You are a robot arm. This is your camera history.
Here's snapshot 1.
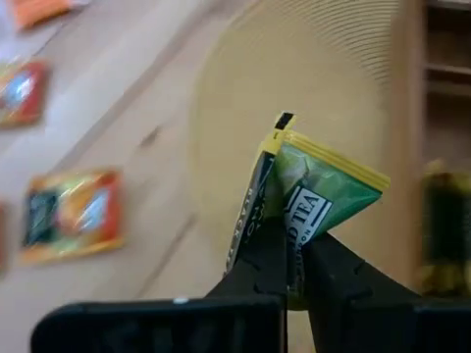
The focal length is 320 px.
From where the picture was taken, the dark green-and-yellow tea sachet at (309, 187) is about 3.7 inches away.
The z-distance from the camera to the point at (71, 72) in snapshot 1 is 11.7 inches.
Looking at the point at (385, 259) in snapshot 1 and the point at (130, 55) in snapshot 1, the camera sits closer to the point at (385, 259) in snapshot 1.
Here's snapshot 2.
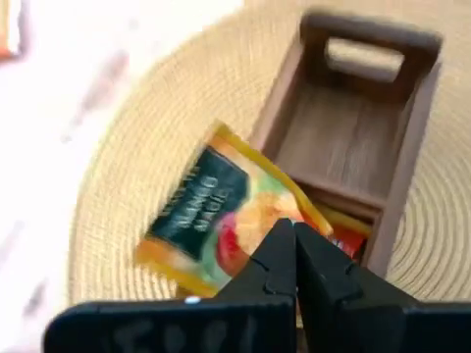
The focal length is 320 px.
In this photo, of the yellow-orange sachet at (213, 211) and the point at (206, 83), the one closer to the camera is the yellow-orange sachet at (213, 211).
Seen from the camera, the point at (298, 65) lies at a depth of 6.7 inches.
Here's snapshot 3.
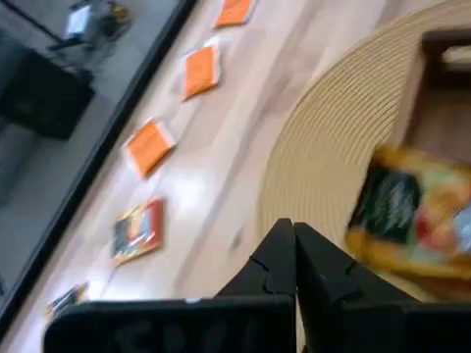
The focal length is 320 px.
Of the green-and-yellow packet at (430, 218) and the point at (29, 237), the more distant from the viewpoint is the point at (29, 237).
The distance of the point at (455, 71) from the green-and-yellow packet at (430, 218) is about 4.7 inches.
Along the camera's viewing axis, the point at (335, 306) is 2.4 inches out.
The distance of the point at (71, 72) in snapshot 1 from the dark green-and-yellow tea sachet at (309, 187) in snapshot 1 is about 11.0 inches.
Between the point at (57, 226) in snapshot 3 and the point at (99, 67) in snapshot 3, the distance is 104.6 inches.
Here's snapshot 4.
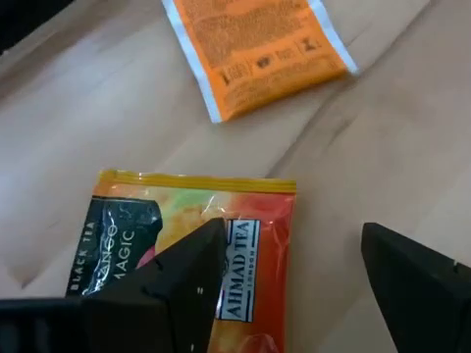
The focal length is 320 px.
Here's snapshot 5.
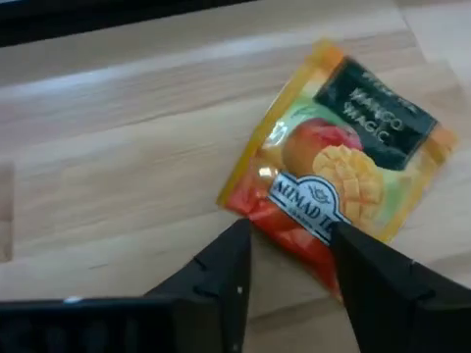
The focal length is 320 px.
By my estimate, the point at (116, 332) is 1.5 inches from the camera.
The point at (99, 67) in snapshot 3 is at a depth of 109.2 inches.
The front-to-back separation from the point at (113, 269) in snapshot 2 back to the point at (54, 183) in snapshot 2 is 1.3 inches.
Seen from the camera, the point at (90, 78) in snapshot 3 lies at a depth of 108.8 inches.
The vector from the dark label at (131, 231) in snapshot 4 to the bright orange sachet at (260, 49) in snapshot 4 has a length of 3.3 inches.
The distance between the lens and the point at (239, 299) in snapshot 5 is 3.1 inches.
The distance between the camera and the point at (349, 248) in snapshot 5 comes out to 3.4 inches.
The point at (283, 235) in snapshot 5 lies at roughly 4.3 inches from the camera.
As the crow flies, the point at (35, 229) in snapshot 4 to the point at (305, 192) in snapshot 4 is 3.9 inches.
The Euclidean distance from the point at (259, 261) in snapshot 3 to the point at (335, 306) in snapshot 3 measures 0.8 inches.
